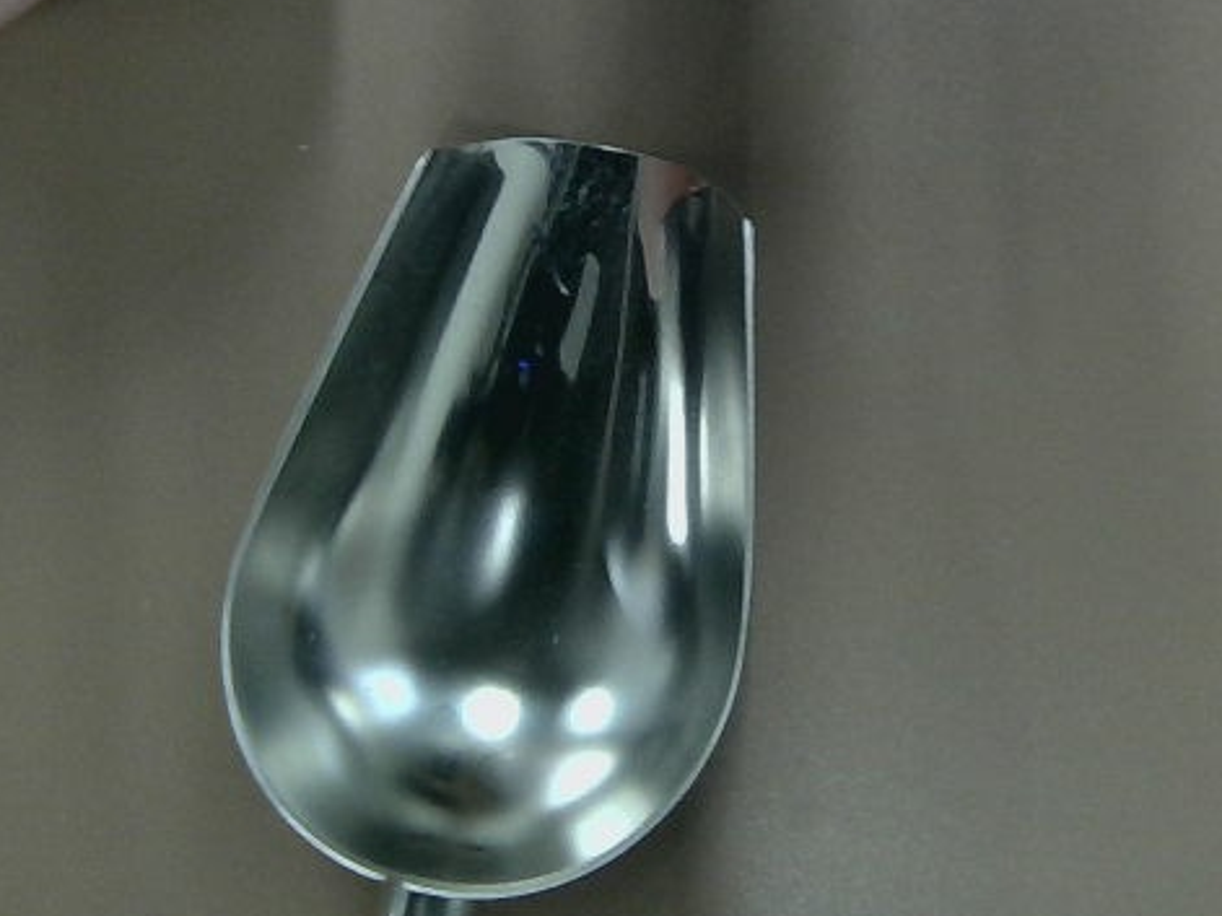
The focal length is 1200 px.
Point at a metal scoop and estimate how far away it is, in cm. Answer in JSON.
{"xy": [486, 598], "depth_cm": 23.2}
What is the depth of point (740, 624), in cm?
23.5
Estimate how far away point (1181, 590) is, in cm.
26.1
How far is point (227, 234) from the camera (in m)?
0.267
